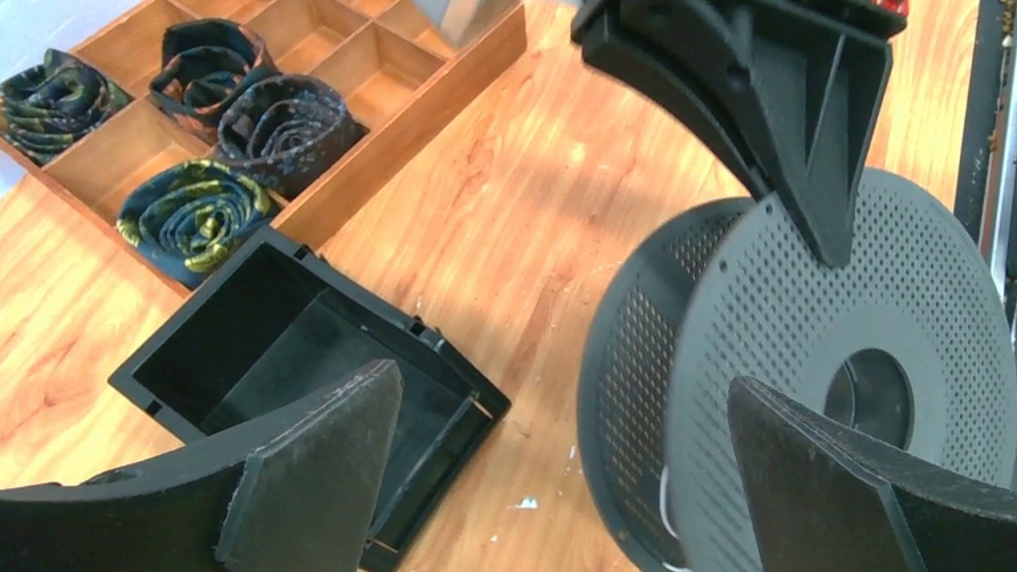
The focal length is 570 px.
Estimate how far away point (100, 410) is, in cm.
37.7
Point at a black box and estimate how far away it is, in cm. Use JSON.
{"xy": [279, 325], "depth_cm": 39.1}
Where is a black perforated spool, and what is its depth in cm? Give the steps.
Location: (630, 343)
Edges: (632, 561), (675, 217)
Size in pixels = √((675 - 632)² + (561 - 217)²) = 347 px
Real size ≈ 15.4 cm
Distance from the camera = focal length · real size / size in pixels = 570 · 15.4 / 347 = 25.3 cm
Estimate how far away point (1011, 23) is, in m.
0.549
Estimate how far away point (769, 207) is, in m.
0.204
